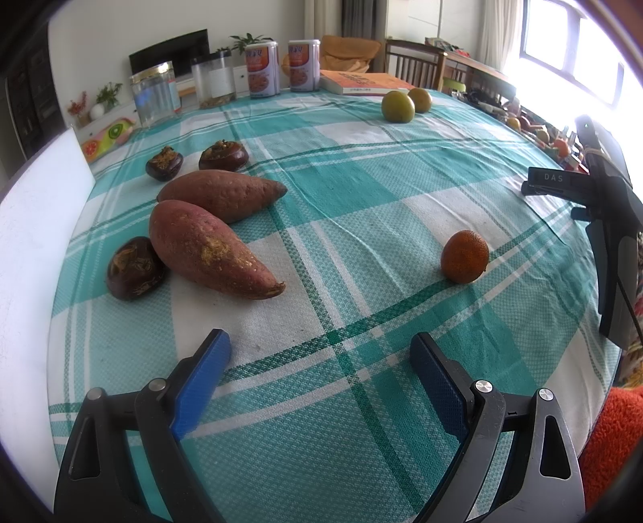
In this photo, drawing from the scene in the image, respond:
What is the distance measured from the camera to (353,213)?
0.173 meters

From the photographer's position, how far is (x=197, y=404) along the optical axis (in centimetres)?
7.3

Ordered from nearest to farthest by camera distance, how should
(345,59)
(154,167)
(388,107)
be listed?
(154,167) → (388,107) → (345,59)

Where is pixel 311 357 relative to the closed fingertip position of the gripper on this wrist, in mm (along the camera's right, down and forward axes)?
(-3, 8, -21)

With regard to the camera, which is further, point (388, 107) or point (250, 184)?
point (388, 107)

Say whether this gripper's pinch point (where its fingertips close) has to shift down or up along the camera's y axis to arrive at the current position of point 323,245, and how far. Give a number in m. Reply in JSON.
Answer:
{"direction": "up", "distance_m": 0.048}

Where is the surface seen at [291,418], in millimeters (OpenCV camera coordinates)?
(-12, 65, 92)

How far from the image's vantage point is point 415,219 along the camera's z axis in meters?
0.171

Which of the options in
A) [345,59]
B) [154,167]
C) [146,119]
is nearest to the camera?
[154,167]

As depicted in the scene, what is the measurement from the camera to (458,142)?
281mm

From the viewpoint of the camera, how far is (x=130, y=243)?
0.414ft

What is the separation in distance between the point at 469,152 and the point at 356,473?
358mm

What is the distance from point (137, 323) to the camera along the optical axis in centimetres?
11.7

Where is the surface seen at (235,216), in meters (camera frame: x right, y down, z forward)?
(-0.055, -0.033, 0.157)

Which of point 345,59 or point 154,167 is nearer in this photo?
point 154,167

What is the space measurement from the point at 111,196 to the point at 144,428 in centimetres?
28.2

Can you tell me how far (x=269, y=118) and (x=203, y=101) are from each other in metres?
0.208

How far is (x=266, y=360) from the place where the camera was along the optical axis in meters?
0.109

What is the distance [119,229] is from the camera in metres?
0.169

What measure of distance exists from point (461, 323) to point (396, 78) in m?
0.619

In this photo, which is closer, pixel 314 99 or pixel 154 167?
pixel 154 167

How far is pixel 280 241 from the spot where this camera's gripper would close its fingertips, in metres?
0.061

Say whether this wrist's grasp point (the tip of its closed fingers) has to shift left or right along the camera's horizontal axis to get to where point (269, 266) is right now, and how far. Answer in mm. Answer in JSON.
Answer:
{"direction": "left", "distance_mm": 28}

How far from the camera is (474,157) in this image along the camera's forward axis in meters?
0.255

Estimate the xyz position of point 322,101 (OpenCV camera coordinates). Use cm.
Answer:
(0.7, -28.7, 36.5)

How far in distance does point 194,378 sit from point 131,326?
0.262ft

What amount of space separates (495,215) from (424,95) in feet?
0.969
